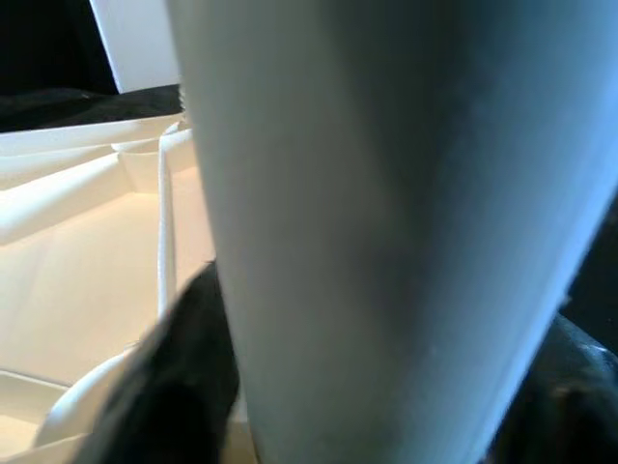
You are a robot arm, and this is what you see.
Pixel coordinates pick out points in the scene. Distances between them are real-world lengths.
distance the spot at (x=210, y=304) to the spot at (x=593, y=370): 0.064 metres
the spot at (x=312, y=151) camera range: 0.046 metres
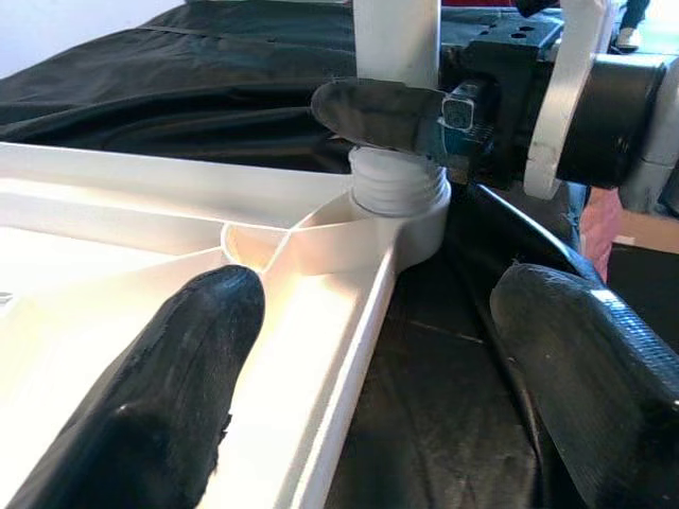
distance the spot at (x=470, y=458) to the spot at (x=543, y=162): 0.119 metres
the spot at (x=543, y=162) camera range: 0.155 metres
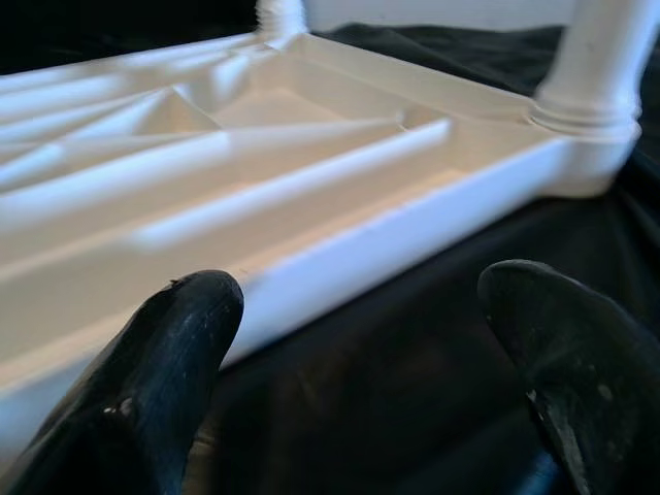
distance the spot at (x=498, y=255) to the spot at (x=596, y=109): 0.082 metres
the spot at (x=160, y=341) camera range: 0.067 metres
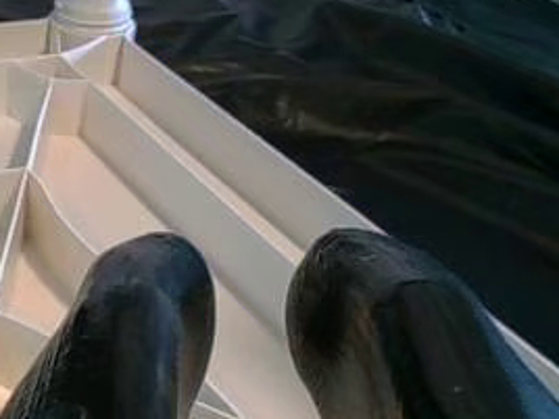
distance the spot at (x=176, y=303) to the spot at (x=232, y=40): 0.531 metres
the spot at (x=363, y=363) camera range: 0.078 metres
